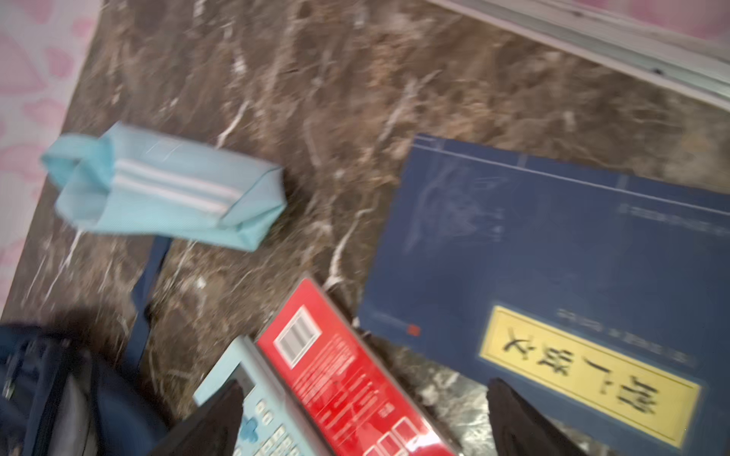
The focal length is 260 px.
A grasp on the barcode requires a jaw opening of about one inch.
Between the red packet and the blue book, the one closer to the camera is the blue book.
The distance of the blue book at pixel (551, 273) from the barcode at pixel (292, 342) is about seven inches.
